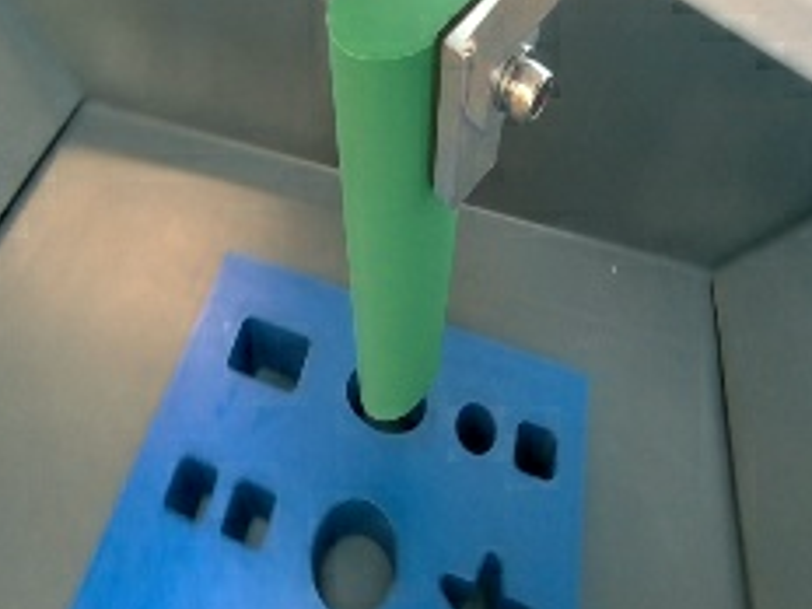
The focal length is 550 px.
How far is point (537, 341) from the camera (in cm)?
38.4
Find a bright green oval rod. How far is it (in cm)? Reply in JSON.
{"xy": [390, 8], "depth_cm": 11.9}
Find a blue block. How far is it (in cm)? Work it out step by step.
Position in the image: (222, 526)
Edges: (134, 470), (582, 470)
Size in the image = 582 − 134 = 448 px
Real size ≈ 23.7 cm
Distance from the camera = focal length × real size / size in the image = 550 × 23.7 / 448 = 29.1 cm
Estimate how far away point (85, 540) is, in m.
0.314
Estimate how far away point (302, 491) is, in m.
0.282
